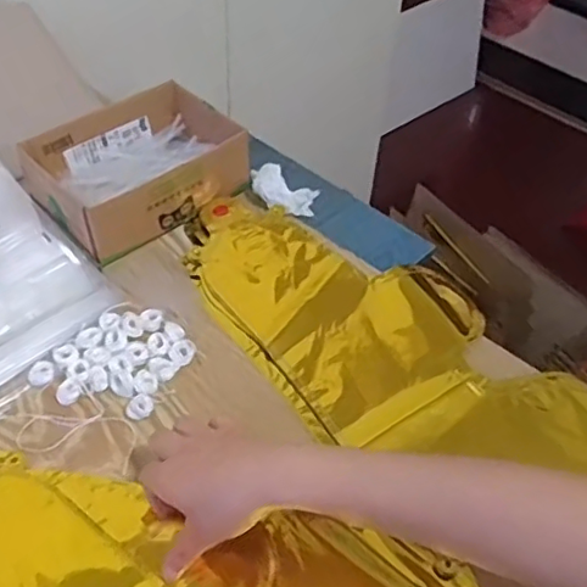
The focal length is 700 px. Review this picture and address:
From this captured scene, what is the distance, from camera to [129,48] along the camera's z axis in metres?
1.001

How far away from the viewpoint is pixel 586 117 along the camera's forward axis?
2429 mm

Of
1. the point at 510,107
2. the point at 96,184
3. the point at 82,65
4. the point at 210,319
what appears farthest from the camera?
the point at 510,107

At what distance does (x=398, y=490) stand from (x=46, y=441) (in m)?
0.273

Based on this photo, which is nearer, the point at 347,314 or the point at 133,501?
the point at 133,501

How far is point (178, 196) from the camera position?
0.659 meters

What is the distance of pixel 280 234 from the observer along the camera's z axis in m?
0.670

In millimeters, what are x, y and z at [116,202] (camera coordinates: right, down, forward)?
(-156, -80, 614)

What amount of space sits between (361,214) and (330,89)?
100.7 centimetres

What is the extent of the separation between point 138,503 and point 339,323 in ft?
0.747

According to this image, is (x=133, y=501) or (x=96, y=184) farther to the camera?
(x=96, y=184)

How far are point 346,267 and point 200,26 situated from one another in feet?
1.873

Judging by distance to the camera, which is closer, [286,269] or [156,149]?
[286,269]

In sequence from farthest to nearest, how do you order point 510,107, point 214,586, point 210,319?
point 510,107 → point 210,319 → point 214,586

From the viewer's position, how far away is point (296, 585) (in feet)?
1.496

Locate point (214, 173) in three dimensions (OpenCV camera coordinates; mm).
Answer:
(-76, -116, 677)

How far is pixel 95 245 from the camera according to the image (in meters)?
0.627

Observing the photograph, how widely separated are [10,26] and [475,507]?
2.299 ft

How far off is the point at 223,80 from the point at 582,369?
2.227 ft

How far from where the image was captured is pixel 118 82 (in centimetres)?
100.7

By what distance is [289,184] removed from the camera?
73.2cm

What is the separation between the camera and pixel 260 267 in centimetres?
64.6

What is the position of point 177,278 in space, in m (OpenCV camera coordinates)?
(-0.106, -0.014, 0.637)
